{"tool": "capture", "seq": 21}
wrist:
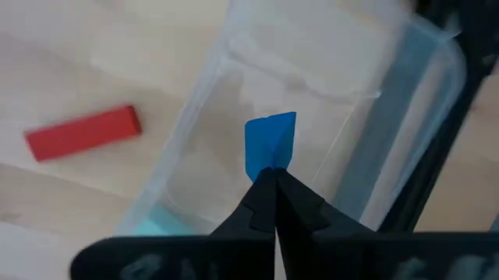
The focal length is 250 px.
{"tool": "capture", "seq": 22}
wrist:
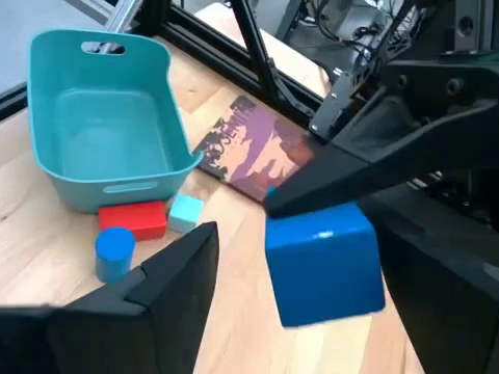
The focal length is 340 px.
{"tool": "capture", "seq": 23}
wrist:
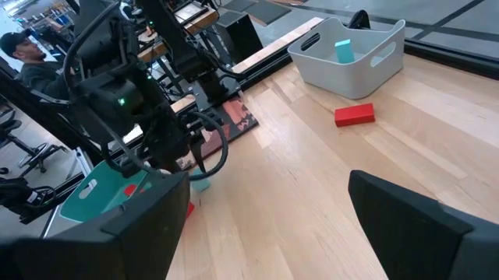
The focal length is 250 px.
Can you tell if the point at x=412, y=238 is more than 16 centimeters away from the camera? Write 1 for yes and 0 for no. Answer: 0
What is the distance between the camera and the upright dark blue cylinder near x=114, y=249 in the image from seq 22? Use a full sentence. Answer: Measured from the camera, the upright dark blue cylinder near x=114, y=249 in the image from seq 22 is 28.8 centimeters away.
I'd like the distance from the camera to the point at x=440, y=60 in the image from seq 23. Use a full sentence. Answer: The camera is separated from the point at x=440, y=60 in the image from seq 23 by 42.3 centimeters.
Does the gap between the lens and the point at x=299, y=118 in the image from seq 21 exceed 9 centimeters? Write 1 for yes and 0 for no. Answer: 1
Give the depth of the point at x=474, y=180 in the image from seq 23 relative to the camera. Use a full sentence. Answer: The point at x=474, y=180 in the image from seq 23 has a depth from the camera of 27.9 centimeters.
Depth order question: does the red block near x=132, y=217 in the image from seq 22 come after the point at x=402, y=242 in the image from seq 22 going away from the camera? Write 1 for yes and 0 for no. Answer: 1
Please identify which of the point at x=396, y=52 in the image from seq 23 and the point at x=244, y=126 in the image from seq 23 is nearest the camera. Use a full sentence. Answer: For the point at x=396, y=52 in the image from seq 23 versus the point at x=244, y=126 in the image from seq 23, closer to the camera is the point at x=396, y=52 in the image from seq 23.
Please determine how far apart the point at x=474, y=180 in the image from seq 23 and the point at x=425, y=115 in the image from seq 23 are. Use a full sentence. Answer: The straight-line distance between the point at x=474, y=180 in the image from seq 23 and the point at x=425, y=115 in the image from seq 23 is 12.0 centimeters.
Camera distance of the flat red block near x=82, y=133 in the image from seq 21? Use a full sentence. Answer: The depth of the flat red block near x=82, y=133 in the image from seq 21 is 18.9 centimeters.
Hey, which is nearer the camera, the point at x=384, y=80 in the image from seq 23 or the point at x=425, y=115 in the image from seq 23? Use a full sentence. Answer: Of the point at x=384, y=80 in the image from seq 23 and the point at x=425, y=115 in the image from seq 23, nearest the camera position is the point at x=425, y=115 in the image from seq 23.
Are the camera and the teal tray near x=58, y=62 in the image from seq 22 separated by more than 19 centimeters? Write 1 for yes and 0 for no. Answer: 1
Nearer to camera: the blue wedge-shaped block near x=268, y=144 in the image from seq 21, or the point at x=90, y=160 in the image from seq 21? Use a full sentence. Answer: Between the blue wedge-shaped block near x=268, y=144 in the image from seq 21 and the point at x=90, y=160 in the image from seq 21, the one closer to the camera is the blue wedge-shaped block near x=268, y=144 in the image from seq 21.
